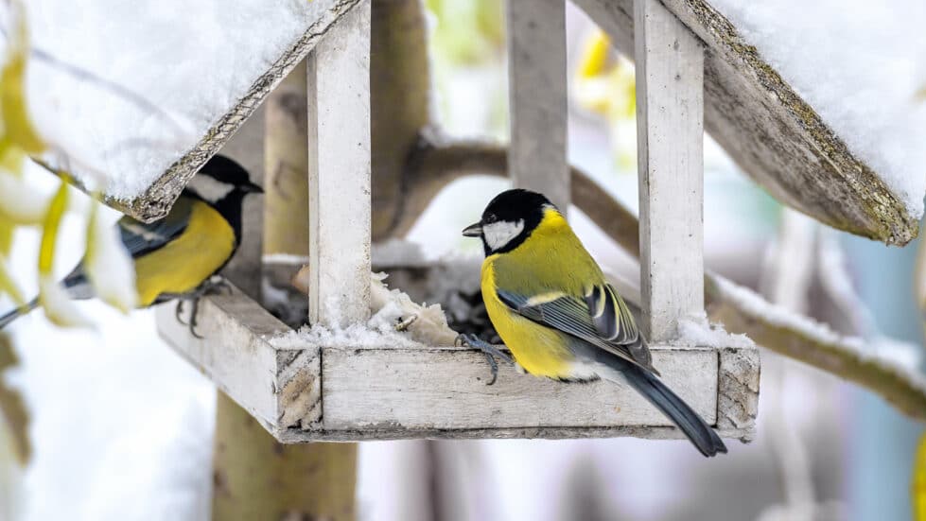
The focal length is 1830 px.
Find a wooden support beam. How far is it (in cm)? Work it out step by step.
Location: (669, 164)
Edges: (662, 3), (675, 336)
Span in the image = √((675 - 662)² + (336 - 3)²) = 333 px
Real span ≈ 13.3 cm
Distance = focal length · real span / span in the image = 1830 · 13.3 / 333 = 73.1 cm
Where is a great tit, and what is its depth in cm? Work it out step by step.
Location: (567, 307)
Edges: (484, 211), (704, 454)
Span in the image = √((704 - 484)² + (454 - 211)²) = 328 px
Real span ≈ 13.3 cm
Distance = focal length · real span / span in the image = 1830 · 13.3 / 328 = 74.2 cm
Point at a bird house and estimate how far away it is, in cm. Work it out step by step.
Location: (671, 178)
Edges: (234, 398), (730, 26)
Span in the image = √((730 - 234)² + (398 - 26)²) = 620 px
Real span ≈ 24.3 cm
Distance = focal length · real span / span in the image = 1830 · 24.3 / 620 = 71.7 cm
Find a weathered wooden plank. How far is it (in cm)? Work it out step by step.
Location: (500, 403)
Edges: (325, 392), (714, 392)
Span in the image = 714 - 325 = 389 px
Real span ≈ 14.9 cm
Distance = focal length · real span / span in the image = 1830 · 14.9 / 389 = 70.1 cm
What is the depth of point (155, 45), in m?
0.650
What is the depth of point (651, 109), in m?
0.732
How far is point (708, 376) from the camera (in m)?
0.719
